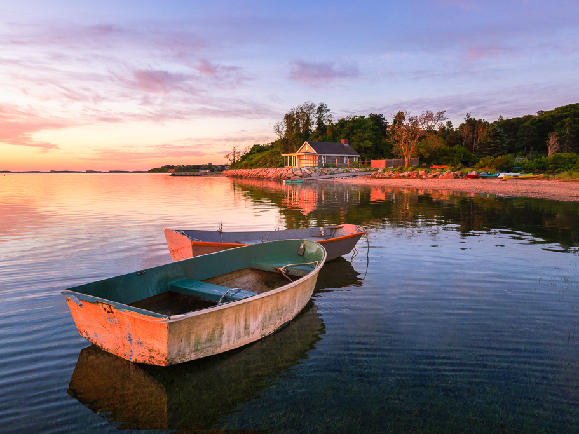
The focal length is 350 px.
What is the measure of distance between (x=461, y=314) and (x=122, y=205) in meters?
28.4

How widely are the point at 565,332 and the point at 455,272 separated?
12.0 feet

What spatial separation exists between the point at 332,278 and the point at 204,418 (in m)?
5.96

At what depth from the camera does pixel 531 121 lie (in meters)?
70.7

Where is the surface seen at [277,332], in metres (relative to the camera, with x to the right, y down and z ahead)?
(-0.21, 2.06, 6.26)

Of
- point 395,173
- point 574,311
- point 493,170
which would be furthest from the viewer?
point 395,173

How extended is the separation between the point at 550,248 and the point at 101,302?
13980 mm

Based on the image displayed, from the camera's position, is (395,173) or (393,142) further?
(393,142)

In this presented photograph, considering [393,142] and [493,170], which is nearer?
[493,170]

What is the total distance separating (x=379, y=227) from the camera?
57.5 ft

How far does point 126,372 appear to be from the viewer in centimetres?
510

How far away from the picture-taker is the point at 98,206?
28.3 meters

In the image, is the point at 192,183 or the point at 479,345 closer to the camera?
the point at 479,345

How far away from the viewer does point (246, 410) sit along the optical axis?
4278mm

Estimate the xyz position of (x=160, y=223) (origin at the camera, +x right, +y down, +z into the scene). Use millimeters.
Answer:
(-7002, 382, 19302)

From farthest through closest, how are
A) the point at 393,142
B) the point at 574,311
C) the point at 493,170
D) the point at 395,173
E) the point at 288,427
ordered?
1. the point at 393,142
2. the point at 395,173
3. the point at 493,170
4. the point at 574,311
5. the point at 288,427

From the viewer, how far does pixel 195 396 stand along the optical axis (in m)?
4.60

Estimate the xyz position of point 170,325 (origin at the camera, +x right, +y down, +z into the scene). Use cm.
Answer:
(-148, 134, 441)

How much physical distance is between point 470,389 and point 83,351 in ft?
18.9

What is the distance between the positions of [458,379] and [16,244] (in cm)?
1580

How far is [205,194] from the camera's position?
140ft

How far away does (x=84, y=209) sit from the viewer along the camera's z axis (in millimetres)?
26620

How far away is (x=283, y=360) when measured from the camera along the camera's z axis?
17.9 feet
